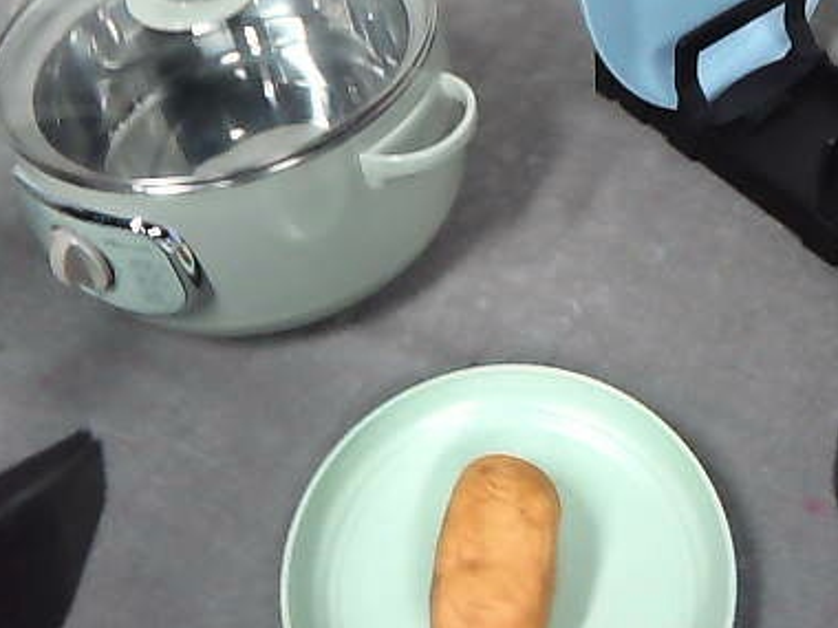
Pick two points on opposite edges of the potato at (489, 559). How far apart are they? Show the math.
True size ≈ 4.9 cm
Opposite edges: (438, 553), (554, 567)
Size in the image = √((554 - 438)² + (567 - 553)²) = 117 px
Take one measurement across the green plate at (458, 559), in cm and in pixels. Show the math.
True size ≈ 19.8 cm
Opposite edges: (285, 559), (733, 559)
Size in the image = 733 - 285 = 448 px
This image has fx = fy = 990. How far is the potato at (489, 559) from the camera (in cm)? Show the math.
Distance = focal length × true size / size in the image = 990 × 4.9 / 117 = 41.5 cm
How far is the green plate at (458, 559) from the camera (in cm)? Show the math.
Distance = focal length × true size / size in the image = 990 × 19.8 / 448 = 43.8 cm
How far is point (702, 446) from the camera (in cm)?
49.8
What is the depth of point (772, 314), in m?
0.545
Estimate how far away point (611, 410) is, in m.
0.489
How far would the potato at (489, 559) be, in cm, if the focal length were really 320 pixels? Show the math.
Distance = focal length × true size / size in the image = 320 × 4.9 / 117 = 13.4 cm
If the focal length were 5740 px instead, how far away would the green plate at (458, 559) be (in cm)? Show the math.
Distance = focal length × true size / size in the image = 5740 × 19.8 / 448 = 253.7 cm
